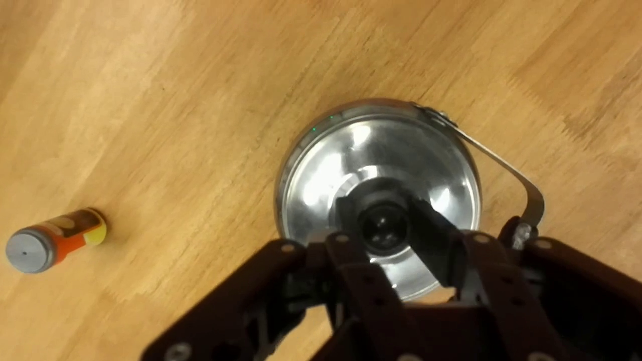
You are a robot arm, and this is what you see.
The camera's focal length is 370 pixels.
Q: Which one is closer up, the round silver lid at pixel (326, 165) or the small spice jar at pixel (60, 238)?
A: round silver lid
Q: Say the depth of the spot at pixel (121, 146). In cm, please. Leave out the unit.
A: 25.8
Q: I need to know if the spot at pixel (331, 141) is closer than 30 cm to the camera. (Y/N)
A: Y
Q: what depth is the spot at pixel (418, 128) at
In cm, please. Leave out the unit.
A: 17.5
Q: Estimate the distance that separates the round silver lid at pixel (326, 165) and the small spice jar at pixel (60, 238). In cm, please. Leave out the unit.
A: 17.3
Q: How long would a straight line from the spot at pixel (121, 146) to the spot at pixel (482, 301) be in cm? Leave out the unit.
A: 25.2
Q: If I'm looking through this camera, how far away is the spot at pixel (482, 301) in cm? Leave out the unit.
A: 9.2
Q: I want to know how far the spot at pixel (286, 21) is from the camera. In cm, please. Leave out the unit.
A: 23.8
